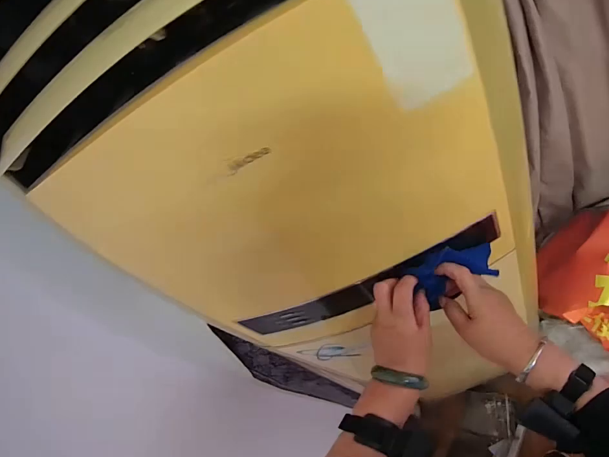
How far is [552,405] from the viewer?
0.318 m

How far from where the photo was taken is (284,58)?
0.775 feet

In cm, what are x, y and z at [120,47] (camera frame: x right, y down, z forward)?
(-12.8, -10.9, 22.2)

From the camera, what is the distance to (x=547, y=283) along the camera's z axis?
0.796 metres

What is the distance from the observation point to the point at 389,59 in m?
0.243

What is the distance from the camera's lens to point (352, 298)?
511mm

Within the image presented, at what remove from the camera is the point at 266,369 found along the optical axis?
80.3cm

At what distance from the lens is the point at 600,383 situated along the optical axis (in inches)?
12.59

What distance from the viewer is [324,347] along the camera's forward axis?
0.628 meters

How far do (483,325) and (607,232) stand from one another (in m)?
0.524

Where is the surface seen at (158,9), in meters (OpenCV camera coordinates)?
(-0.100, -0.129, 0.212)

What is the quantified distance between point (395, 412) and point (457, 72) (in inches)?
13.61

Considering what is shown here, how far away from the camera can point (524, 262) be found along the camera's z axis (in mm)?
614

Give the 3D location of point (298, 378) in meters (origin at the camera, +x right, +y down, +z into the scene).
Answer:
(-0.027, 0.340, 0.863)
